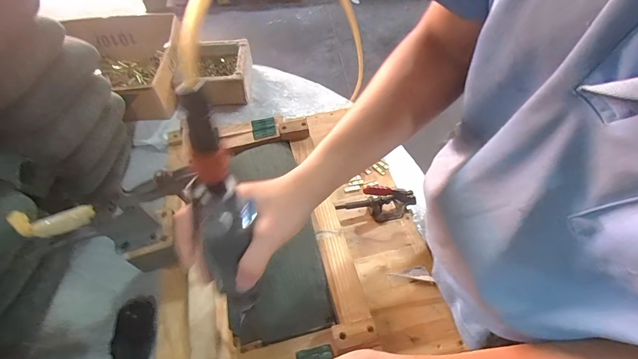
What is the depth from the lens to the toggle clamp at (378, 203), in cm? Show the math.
Edges: (335, 208), (416, 200)
Real size across the line of sight ≈ 14.2 cm
Apparent size = √((416 - 335)² + (208 - 200)²) = 81 px
Focal length ≈ 340 px
Distance from the camera = focal length · real size / apparent size = 340 · 14.2 / 81 = 59.6 cm
